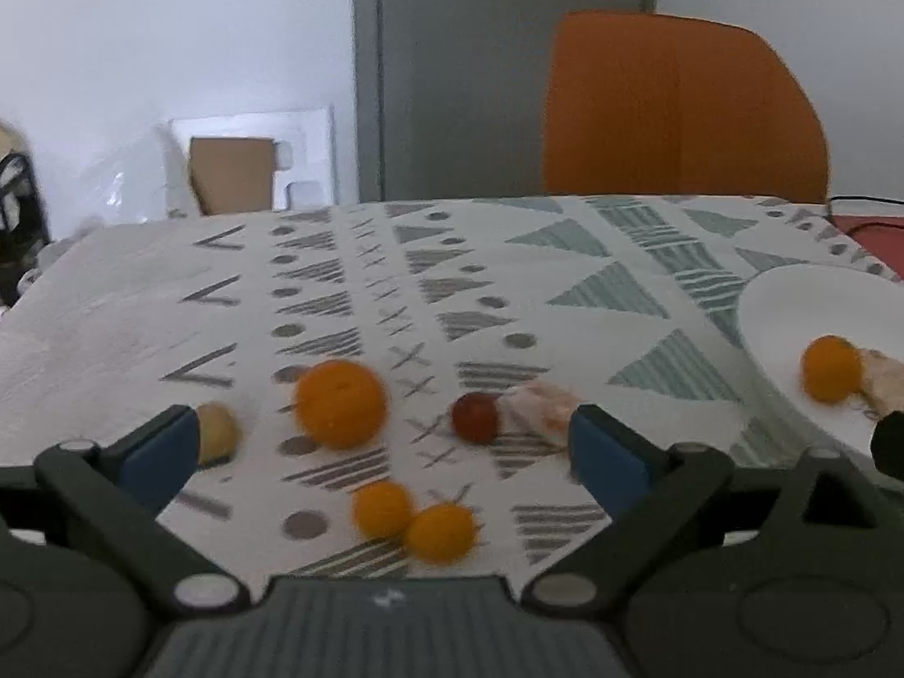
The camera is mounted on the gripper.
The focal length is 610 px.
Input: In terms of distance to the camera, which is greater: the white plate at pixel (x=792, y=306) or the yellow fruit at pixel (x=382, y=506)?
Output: The white plate
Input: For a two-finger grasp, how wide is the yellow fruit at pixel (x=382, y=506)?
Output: ~2.4 cm
